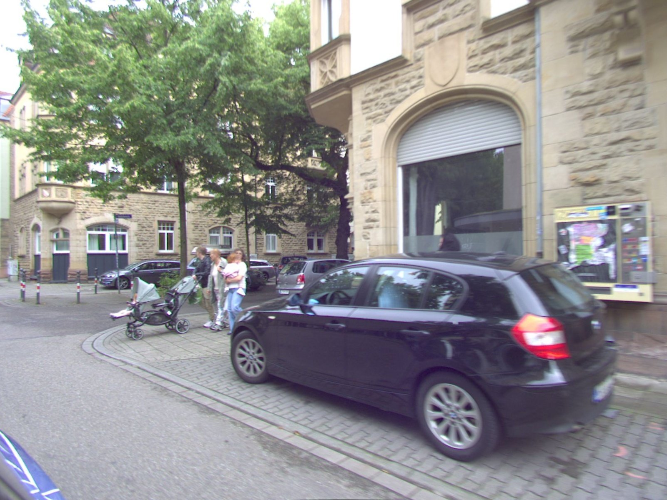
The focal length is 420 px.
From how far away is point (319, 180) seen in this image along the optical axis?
2100 centimetres

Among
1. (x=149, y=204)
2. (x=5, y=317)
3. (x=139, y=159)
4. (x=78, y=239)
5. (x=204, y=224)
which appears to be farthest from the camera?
(x=204, y=224)

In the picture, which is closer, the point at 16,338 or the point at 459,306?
the point at 459,306

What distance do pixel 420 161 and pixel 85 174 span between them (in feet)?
34.2

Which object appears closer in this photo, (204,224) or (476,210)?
(476,210)

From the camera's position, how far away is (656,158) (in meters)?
4.30

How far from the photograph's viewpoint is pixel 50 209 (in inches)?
908

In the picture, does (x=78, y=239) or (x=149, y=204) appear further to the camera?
(x=149, y=204)

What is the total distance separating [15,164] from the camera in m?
34.2

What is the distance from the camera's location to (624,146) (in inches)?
177

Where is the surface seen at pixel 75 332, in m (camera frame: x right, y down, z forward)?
(-5.41, 1.69, 8.92)

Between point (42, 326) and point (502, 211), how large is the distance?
11.6 m

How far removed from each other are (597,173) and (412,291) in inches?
109

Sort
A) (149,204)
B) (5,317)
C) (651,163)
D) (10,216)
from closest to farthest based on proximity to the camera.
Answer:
(651,163)
(5,317)
(149,204)
(10,216)

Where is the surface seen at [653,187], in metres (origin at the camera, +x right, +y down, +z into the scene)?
(3.42, -0.65, 4.33)

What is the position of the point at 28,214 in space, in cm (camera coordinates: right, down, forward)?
(-1877, -213, 2630)

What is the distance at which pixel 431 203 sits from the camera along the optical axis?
282 inches

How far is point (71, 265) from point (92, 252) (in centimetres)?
135

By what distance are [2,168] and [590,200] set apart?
135 feet

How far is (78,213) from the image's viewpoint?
24.0 m

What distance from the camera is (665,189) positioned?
4.24 metres

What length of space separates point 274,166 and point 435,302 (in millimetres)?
18392

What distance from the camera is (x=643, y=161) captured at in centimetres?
438
